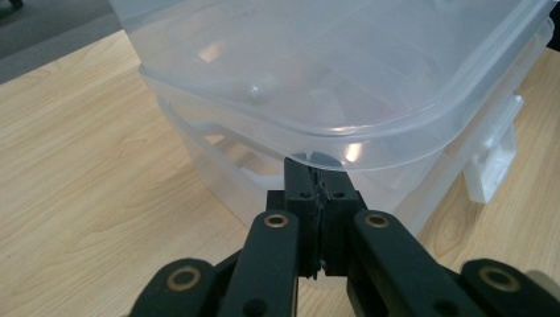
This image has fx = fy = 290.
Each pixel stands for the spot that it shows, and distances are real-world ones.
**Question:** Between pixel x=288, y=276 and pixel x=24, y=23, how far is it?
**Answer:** approx. 1.937 m

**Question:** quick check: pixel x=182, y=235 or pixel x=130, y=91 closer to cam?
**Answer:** pixel x=182, y=235

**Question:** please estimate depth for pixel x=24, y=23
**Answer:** approx. 1.380 m

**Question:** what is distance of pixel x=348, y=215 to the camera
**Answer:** approx. 0.079 m

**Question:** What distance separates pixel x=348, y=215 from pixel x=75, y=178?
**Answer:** approx. 0.276 m

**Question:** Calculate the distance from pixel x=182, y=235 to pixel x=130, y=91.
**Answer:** approx. 0.191 m

